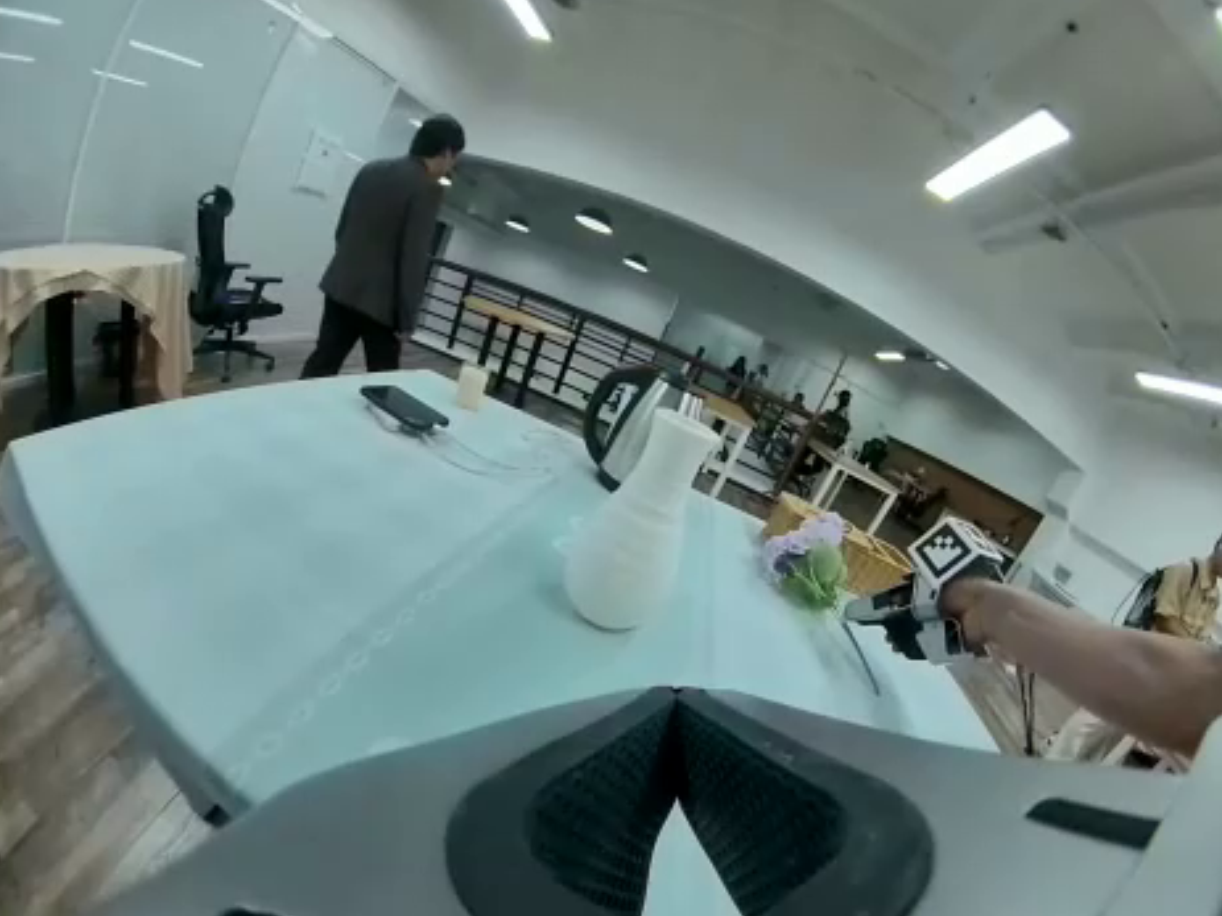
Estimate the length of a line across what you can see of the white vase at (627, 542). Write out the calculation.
Physical size ≈ 19.0 cm
Opposite edges: (601, 623), (672, 410)
Apparent size = √((672 − 601)² + (623 − 410)²) = 225 px
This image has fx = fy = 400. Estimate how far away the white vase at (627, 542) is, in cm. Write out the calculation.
Depth = focal length × physical size / apparent size = 400 × 19.0 / 225 = 33.8 cm
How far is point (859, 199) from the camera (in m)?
2.77
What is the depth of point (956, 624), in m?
0.38
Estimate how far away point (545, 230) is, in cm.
413.8
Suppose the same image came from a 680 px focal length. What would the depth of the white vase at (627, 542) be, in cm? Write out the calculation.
Depth = focal length × physical size / apparent size = 680 × 19.0 / 225 = 57.4 cm
